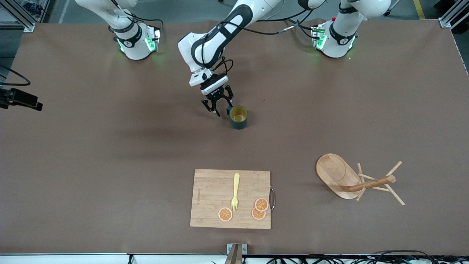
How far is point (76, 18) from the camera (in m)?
2.48
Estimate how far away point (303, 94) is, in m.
1.20
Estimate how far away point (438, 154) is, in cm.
107.6
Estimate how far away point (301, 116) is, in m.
1.16
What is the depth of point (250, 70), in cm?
124.4
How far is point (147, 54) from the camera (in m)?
1.30
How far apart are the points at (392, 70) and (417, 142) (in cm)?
39.4
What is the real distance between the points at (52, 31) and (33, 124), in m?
0.57
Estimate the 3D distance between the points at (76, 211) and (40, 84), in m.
0.71
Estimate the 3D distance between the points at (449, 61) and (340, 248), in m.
1.12
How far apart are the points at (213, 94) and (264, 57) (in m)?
0.42
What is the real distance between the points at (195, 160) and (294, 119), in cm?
50.5
